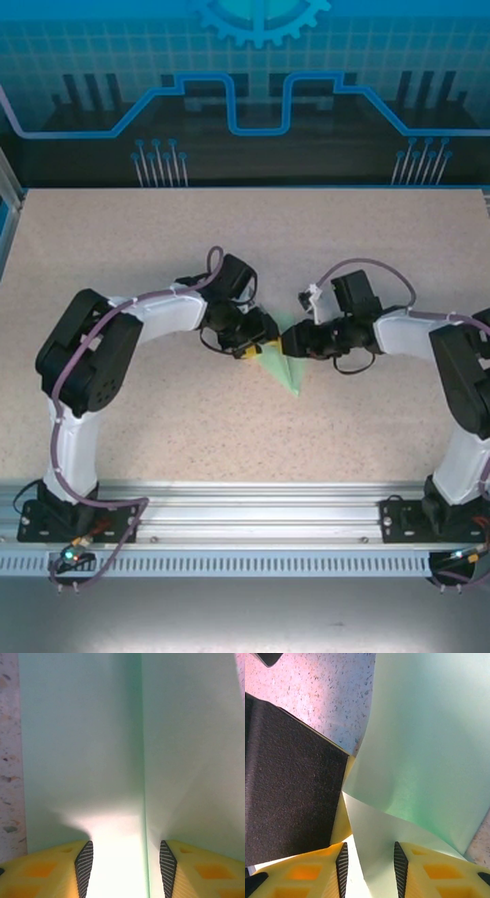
hand lined up w/ the paper at (443, 739) to within 3.2cm? Answer in JSON.
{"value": false}
Does the TCP fall short of the paper at (443, 739) after 2cm along its heading? Answer in JSON.
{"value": true}
